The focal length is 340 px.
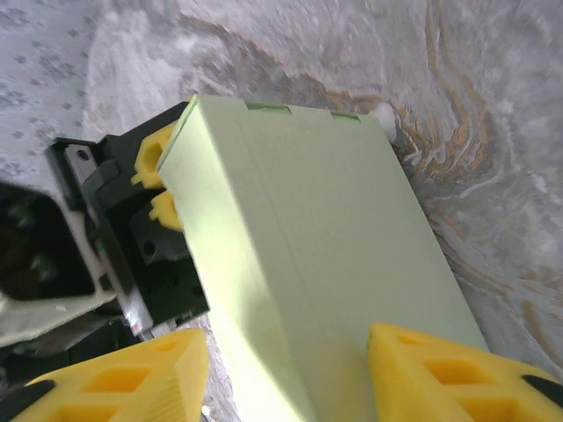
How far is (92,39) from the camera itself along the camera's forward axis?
0.511m

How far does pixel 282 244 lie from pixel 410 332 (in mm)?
39

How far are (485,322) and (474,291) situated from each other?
0.044 feet

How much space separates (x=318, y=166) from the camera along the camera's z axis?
0.119m

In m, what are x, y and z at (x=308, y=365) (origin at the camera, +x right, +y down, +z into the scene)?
(0.006, 0.038, 0.085)

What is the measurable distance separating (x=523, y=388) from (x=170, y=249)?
115mm

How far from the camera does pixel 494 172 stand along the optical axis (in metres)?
0.144

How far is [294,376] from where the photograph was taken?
0.276 feet

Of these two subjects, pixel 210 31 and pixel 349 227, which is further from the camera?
pixel 210 31

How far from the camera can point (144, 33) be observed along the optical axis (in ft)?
1.250

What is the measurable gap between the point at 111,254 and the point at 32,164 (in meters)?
0.571

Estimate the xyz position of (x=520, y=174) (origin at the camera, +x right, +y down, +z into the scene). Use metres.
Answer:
(0.096, -0.015, 0.138)

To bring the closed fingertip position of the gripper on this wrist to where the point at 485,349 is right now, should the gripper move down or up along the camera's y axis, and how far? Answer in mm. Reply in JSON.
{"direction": "down", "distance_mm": 22}

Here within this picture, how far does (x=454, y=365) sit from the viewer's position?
71 millimetres

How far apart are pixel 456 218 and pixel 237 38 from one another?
0.685ft

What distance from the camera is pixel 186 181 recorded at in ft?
0.374

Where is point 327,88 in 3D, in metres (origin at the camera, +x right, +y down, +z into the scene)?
(0.027, -0.074, 0.205)

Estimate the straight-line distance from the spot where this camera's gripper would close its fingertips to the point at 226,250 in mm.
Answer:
31

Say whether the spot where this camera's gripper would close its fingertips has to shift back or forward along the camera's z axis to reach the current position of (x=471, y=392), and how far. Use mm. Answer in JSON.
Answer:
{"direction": "back", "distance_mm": 35}

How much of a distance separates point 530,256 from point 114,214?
170mm

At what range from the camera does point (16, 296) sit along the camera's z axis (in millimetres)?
85

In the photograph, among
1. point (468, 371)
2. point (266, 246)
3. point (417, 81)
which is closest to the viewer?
point (468, 371)

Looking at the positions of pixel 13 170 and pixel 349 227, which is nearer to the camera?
pixel 349 227

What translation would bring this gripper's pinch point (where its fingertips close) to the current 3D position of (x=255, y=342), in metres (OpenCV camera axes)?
(-0.009, 0.001, 0.003)

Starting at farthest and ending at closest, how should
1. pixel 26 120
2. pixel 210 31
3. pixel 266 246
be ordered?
pixel 26 120
pixel 210 31
pixel 266 246

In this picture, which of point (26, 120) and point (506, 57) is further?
point (26, 120)

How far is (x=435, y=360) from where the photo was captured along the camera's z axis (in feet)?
0.231
